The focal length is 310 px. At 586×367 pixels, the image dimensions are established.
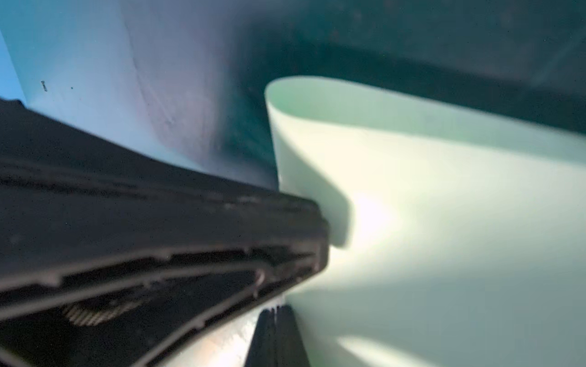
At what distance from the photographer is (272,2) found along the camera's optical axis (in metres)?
0.058

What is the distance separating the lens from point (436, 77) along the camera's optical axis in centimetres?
4.5

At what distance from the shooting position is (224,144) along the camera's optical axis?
9.1cm

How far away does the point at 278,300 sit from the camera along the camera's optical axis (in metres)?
0.097

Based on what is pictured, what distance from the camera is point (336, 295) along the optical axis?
3.02 inches

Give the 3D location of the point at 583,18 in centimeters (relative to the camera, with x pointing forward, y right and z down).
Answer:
(3.4, 3.1, -1.7)

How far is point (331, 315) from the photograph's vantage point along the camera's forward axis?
0.266 feet

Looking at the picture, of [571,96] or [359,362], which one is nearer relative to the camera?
[571,96]

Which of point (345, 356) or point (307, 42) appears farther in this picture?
point (345, 356)

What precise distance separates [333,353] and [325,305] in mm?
14

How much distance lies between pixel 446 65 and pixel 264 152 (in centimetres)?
4.7

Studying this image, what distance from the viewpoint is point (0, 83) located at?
16.15 inches

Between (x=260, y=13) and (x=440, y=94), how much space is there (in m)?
0.039

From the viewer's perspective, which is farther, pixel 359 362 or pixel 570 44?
pixel 359 362

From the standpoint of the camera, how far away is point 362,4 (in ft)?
0.156

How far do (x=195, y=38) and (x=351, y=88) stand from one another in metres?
0.051

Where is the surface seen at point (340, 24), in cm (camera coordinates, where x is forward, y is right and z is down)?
(5.1, 0.8, -2.6)

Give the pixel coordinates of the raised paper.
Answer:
(492,252)
